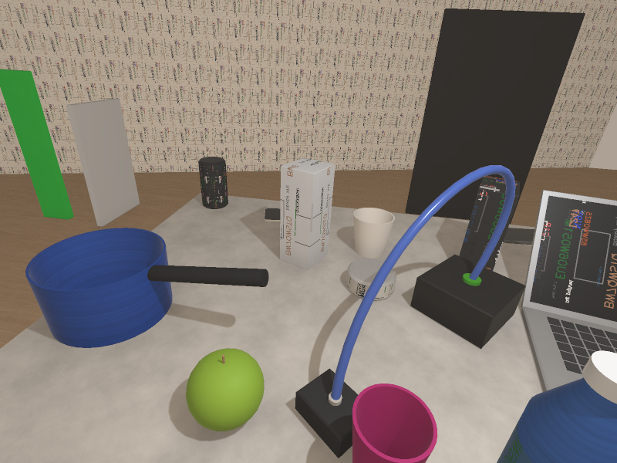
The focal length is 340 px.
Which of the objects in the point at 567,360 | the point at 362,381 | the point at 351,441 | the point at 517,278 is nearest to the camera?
the point at 351,441

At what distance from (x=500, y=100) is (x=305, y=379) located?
264.3 centimetres

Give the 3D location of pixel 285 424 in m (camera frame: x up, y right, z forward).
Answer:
(-0.210, -0.025, 0.365)

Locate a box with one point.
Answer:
(305, 211)

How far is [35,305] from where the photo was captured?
1.624 metres

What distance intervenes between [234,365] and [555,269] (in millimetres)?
525

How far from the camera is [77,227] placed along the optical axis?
2.359m

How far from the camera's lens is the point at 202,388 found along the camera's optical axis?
326 millimetres

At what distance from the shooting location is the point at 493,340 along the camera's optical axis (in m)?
0.494

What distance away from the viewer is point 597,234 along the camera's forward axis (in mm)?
539

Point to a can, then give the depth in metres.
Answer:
[365, 276], 0.564 metres

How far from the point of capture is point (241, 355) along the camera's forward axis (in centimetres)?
35.8

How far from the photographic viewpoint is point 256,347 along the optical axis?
18.11 inches

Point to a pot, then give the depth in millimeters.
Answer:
[120, 299], 431 millimeters

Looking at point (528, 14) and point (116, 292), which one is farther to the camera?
point (528, 14)

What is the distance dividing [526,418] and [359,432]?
0.119 meters

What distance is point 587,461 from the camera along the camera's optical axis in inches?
7.92

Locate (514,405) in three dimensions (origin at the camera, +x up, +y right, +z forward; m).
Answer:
(-0.207, 0.245, 0.399)

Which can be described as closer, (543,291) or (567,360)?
(567,360)

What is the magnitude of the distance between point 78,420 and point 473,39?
2764mm
